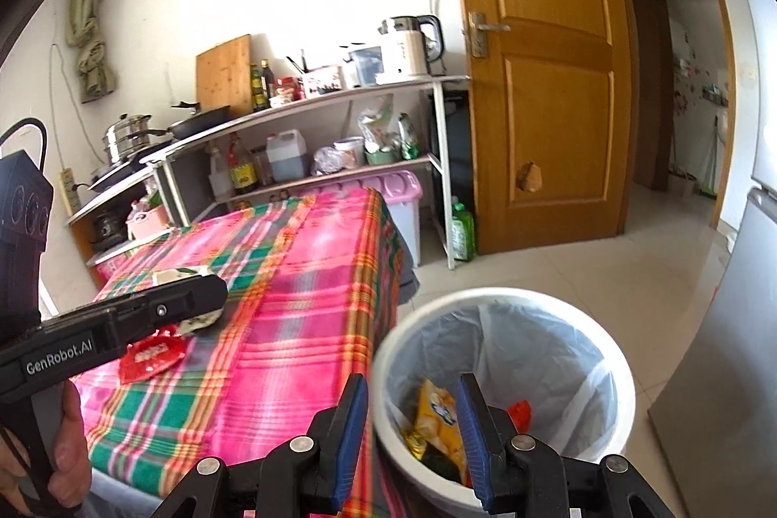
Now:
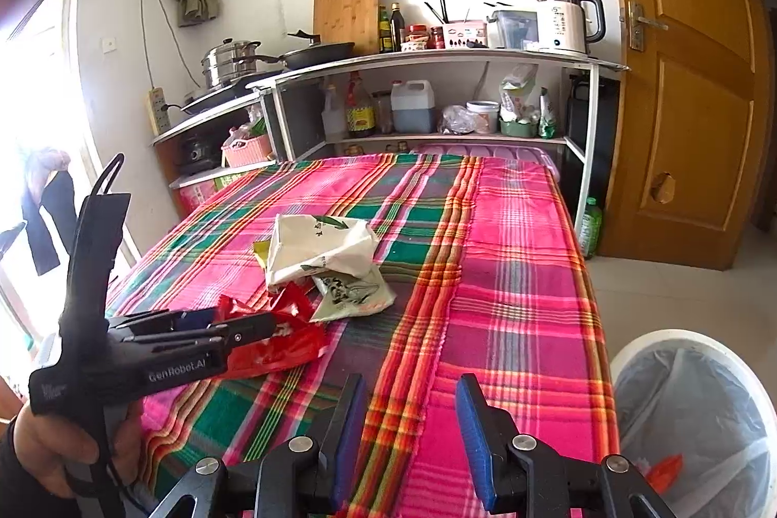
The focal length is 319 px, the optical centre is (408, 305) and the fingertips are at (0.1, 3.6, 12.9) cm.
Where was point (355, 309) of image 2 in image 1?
[201, 325]
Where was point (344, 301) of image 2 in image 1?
[196, 322]
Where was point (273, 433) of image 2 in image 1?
[156, 405]
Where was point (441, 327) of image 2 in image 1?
[249, 324]
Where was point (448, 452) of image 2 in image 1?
[243, 392]
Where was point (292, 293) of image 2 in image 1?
[167, 324]
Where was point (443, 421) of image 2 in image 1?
[242, 376]
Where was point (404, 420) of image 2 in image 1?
[220, 379]
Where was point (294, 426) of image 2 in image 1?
[167, 398]
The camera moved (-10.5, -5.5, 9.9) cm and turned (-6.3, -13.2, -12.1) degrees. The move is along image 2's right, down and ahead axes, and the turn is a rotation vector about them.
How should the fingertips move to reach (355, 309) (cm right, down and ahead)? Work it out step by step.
Same point in image 1: (201, 325)
Lens distortion: too large to triangulate
Depth by eye ≈ 22.1 cm
Right of the camera = (x - centre x) · depth / focal length = (355 - 408) · 22.1 / 319 = -3.7 cm
Down from the camera = (y - centre y) · depth / focal length = (309 - 305) · 22.1 / 319 = 0.3 cm
From the fingertips = (right, down, depth) - fingertips = (-3.7, 0.3, 22.1) - (0.1, 3.6, 12.9) = (-3.8, -3.3, 9.2) cm
Would the fingertips close on that exact spot? no
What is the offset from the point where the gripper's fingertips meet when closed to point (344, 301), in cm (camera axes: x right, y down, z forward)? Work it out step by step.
Same point in image 1: (196, 322)
Lens distortion: too large to triangulate
Depth by eye ≈ 22.9 cm
Right of the camera = (x - centre x) · depth / focal length = (344 - 408) · 22.9 / 319 = -4.6 cm
Down from the camera = (y - centre y) · depth / focal length = (301 - 305) · 22.9 / 319 = -0.3 cm
From the fingertips = (right, down, depth) - fingertips = (-4.6, -0.3, 22.9) - (0.1, 3.6, 12.9) = (-4.7, -3.9, 10.0) cm
Would the fingertips close on that exact spot? no
